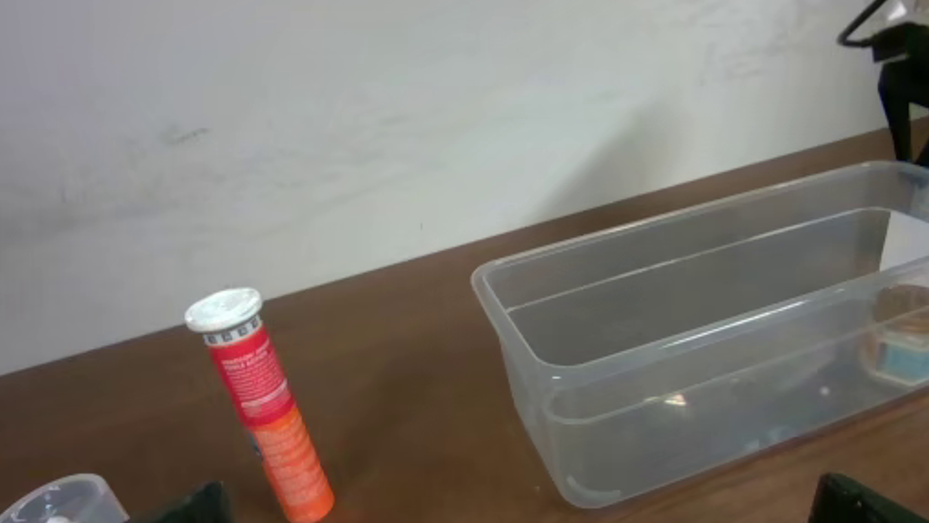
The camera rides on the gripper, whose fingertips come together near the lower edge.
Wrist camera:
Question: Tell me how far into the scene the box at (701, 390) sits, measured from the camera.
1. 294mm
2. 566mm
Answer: 1.

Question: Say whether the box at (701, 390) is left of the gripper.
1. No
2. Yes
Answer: 1.

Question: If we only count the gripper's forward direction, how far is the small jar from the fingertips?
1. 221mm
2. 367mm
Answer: 1.

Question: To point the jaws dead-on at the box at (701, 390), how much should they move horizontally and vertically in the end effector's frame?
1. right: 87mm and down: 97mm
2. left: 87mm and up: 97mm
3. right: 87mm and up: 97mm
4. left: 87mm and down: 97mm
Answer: 1.

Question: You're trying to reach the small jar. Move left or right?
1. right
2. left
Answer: 1.

